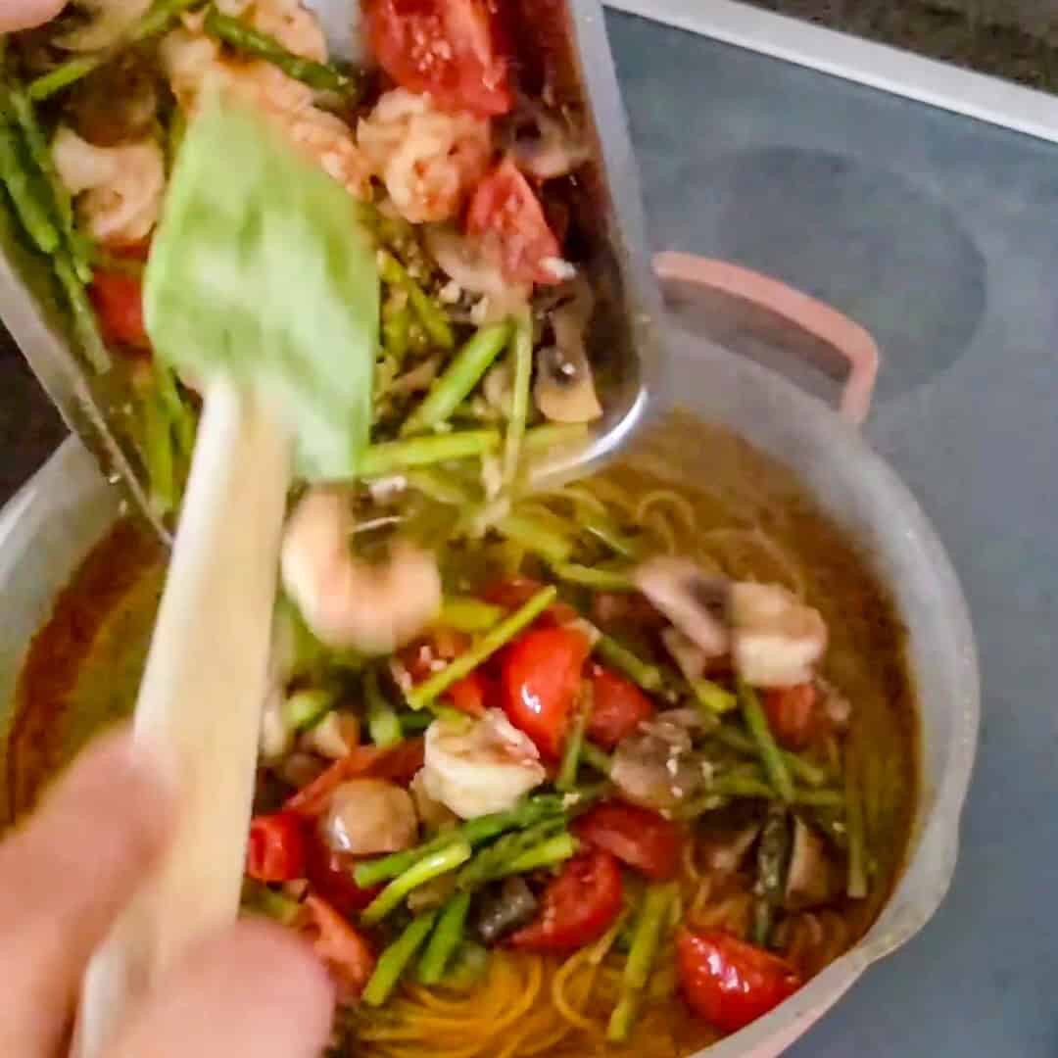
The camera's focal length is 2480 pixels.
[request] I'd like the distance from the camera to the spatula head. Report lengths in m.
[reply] 0.588 m.
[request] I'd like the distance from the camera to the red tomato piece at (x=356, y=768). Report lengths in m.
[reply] 0.718 m.
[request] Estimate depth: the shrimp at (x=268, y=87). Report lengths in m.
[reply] 0.656 m.
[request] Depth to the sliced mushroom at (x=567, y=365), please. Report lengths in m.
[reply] 0.708 m.
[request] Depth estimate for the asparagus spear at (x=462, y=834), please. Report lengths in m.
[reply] 0.692 m.
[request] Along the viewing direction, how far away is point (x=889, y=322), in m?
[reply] 0.767 m.
